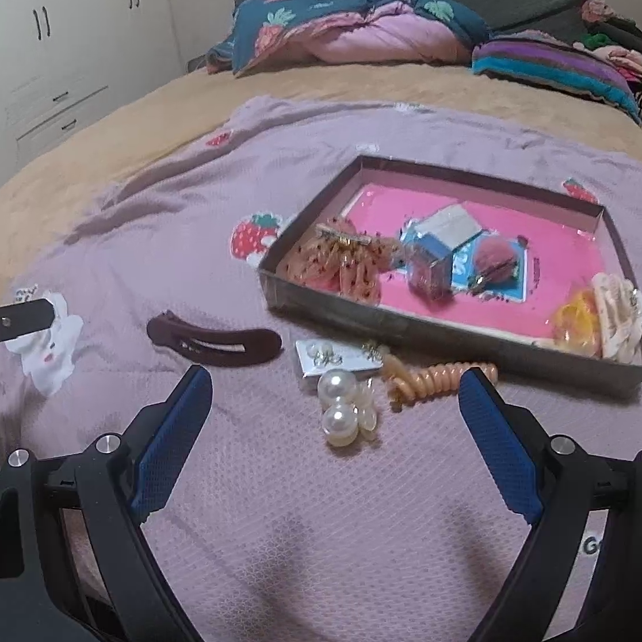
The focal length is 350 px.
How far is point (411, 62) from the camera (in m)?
1.119
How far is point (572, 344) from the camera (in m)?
0.217
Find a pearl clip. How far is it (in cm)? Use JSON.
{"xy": [344, 407], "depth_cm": 19.0}
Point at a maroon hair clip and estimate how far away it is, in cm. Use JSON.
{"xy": [215, 342], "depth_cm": 23.7}
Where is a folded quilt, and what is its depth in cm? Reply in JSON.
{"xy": [356, 33], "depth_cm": 105.2}
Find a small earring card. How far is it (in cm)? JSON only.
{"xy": [339, 355], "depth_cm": 23.6}
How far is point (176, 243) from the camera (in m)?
0.361
